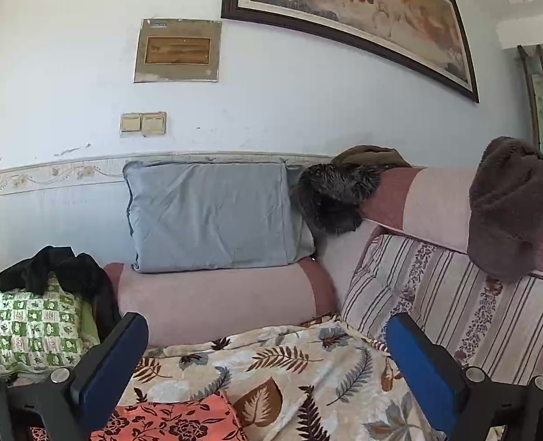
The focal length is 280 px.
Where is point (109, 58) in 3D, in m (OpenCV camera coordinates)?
(-0.610, -0.631, 0.818)

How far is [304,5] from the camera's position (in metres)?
1.050

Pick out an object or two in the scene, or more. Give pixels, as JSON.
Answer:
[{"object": "green checked pillow", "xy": [18, 331]}]

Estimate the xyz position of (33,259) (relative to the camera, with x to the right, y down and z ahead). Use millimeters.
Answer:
(-700, 107, 607)

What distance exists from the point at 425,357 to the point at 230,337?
31.52 inches

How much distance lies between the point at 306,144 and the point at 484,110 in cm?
177.7

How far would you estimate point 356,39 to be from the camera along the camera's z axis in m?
1.176

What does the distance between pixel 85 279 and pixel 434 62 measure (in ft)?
6.987

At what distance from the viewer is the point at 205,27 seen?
36.43 inches

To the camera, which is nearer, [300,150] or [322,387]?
[322,387]

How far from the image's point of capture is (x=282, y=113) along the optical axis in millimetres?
1106

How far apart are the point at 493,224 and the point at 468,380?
53.1 cm

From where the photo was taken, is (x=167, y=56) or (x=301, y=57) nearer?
(x=167, y=56)

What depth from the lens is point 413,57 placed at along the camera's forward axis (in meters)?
1.327

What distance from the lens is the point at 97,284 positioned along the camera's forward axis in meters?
0.707

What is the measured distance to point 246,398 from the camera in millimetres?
569

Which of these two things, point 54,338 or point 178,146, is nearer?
point 54,338

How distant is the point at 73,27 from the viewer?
72.0 centimetres
